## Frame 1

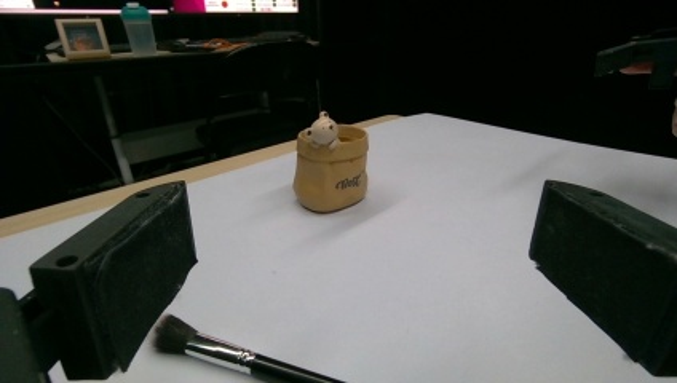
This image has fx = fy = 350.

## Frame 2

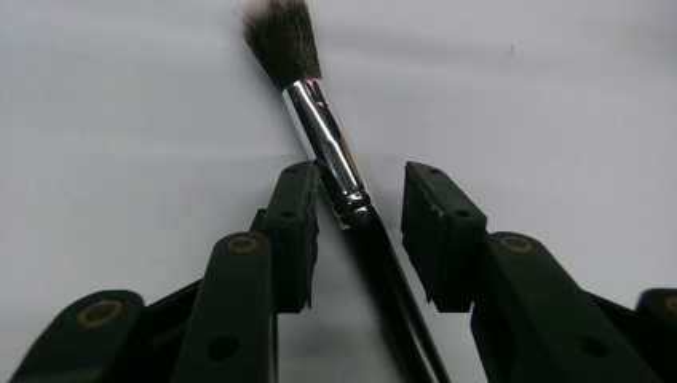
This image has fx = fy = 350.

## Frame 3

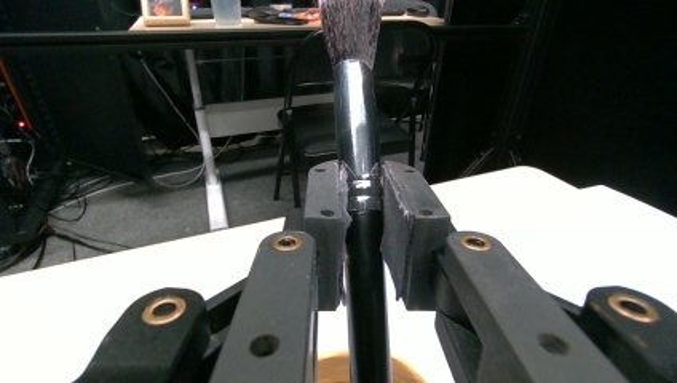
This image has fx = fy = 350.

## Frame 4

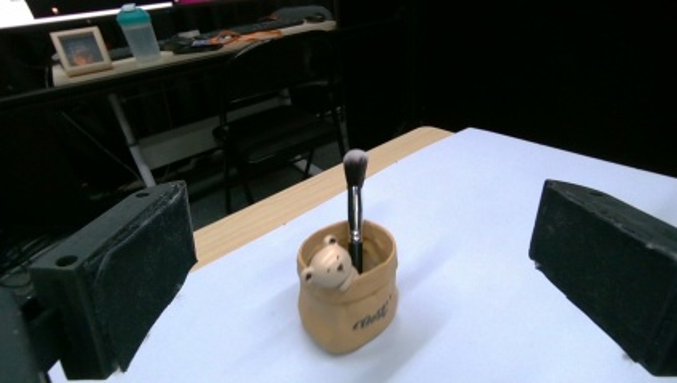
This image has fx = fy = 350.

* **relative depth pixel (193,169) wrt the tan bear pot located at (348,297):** 72.7 inches
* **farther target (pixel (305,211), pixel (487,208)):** pixel (305,211)
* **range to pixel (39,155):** 50.3 inches
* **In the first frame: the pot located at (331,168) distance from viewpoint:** 13.9 inches
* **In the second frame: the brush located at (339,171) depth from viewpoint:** 3.8 inches
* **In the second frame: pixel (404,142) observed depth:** 4.5 inches
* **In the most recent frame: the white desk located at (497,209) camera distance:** 16.3 inches
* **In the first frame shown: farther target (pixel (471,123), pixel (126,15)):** pixel (126,15)
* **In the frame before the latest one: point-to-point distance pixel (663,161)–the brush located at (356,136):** 37.1 inches
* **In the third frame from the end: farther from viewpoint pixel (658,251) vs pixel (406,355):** pixel (658,251)
